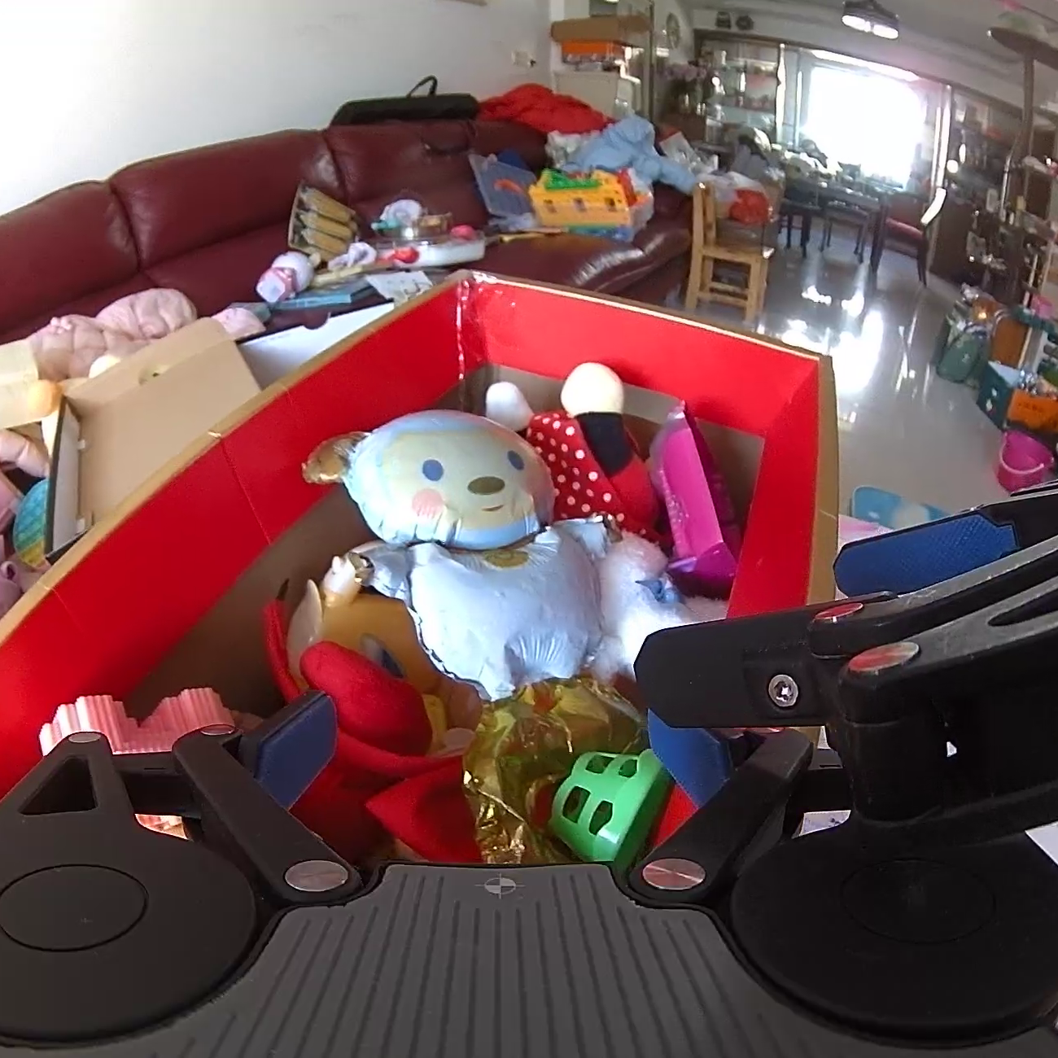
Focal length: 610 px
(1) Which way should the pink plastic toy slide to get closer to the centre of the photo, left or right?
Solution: left
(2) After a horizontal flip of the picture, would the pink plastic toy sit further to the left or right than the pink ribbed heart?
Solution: left
